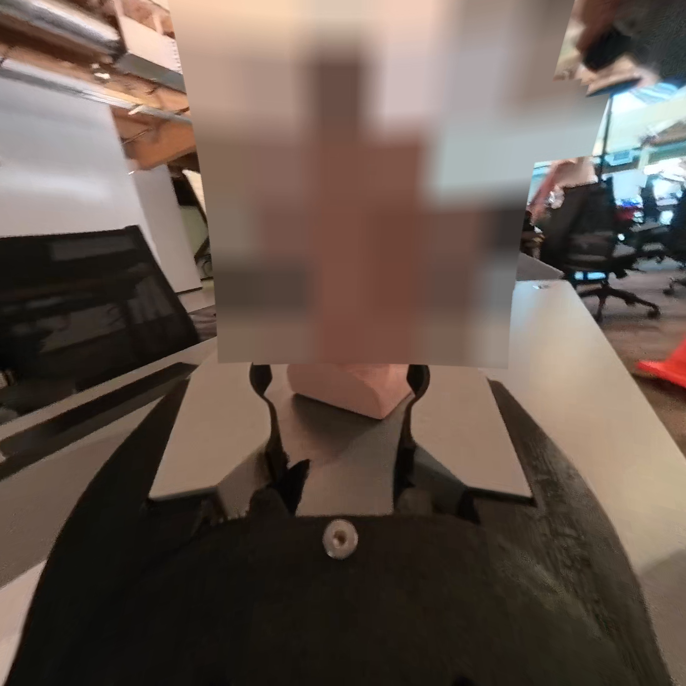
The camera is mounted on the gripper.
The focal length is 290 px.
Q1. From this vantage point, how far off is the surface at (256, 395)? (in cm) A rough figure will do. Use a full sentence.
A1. The surface at (256, 395) has a depth from the camera of 8cm.

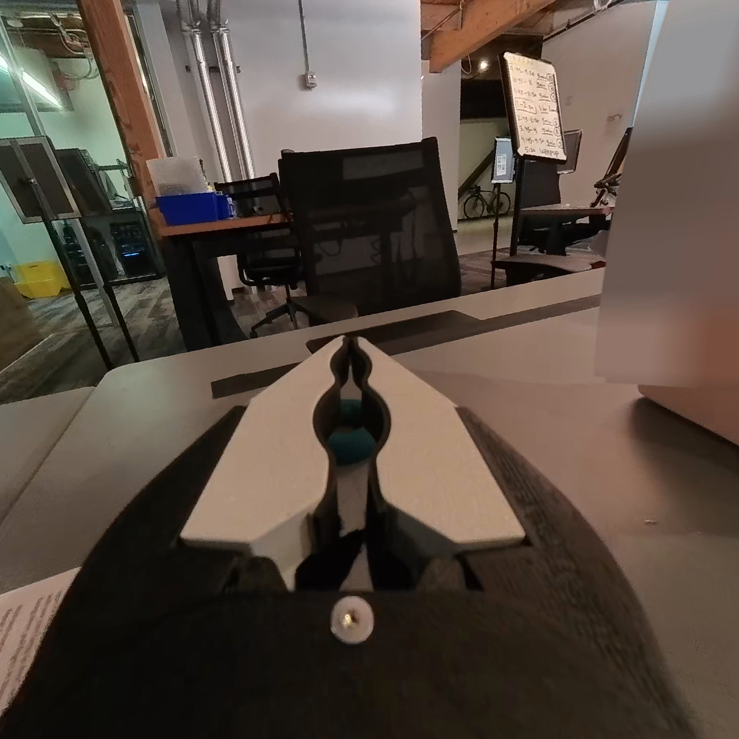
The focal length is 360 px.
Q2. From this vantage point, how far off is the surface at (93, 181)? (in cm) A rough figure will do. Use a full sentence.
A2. The surface at (93, 181) has a depth from the camera of 173cm.

